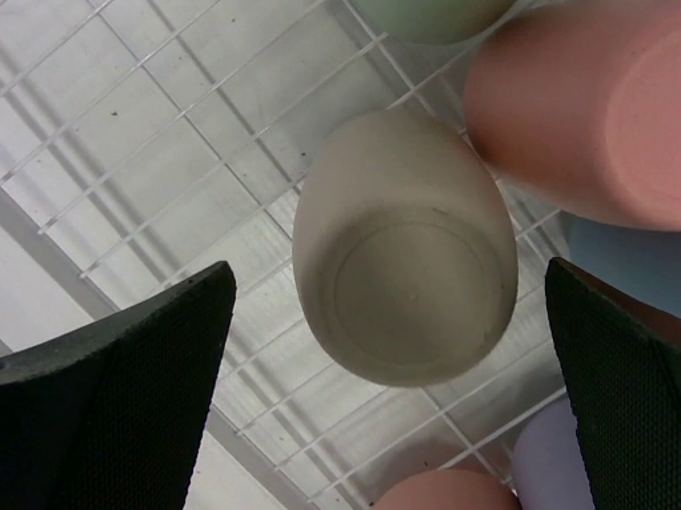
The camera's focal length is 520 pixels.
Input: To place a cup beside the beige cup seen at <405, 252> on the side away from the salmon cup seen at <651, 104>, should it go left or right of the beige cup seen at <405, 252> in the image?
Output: left
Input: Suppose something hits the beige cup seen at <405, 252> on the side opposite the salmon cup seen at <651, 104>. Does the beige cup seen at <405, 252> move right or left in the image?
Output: right
